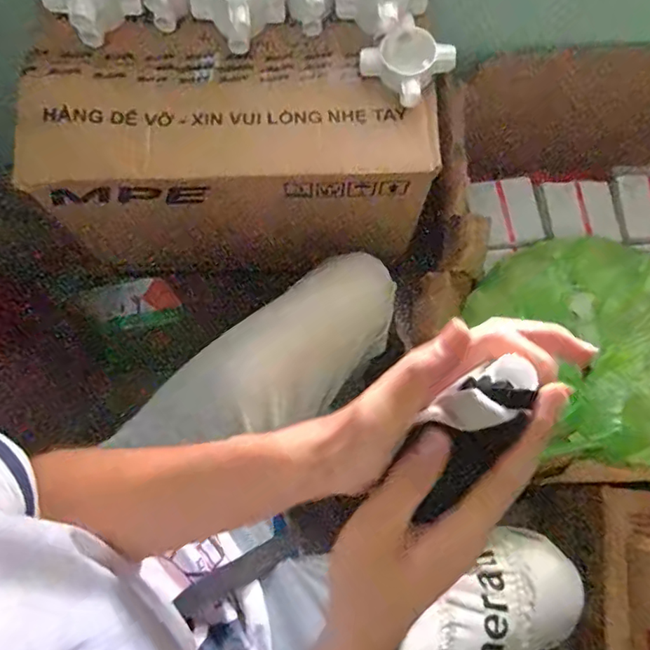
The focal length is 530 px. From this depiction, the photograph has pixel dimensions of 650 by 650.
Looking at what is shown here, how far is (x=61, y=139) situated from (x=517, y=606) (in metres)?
0.692

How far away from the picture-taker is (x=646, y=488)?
66.7cm

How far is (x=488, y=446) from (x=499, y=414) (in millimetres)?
24

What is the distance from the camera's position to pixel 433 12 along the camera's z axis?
71.9 cm

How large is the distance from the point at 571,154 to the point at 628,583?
661mm

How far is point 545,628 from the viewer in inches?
21.27

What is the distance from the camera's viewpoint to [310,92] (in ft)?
2.062

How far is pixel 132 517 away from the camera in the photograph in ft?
1.140

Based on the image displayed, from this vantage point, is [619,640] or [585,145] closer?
[619,640]

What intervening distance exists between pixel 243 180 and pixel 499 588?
1.730 ft

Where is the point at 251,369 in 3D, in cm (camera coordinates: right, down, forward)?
(-7.9, 4.9, 57.0)

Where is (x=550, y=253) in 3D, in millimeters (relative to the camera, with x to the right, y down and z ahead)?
(345, -109, 791)

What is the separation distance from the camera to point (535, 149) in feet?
2.909

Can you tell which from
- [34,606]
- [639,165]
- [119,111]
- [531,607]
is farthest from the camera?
[639,165]

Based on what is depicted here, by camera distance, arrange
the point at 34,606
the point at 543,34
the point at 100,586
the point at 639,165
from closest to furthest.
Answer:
the point at 34,606, the point at 100,586, the point at 543,34, the point at 639,165

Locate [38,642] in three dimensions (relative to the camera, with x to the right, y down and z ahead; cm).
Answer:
(-13.7, 15.2, 25.5)

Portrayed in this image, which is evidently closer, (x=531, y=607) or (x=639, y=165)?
(x=531, y=607)

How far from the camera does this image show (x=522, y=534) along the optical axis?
626mm

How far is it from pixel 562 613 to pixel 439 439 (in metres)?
0.424

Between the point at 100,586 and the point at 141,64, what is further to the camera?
the point at 141,64

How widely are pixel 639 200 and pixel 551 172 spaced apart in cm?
15.3

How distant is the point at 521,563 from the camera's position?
56.3cm

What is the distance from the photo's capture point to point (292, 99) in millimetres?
627
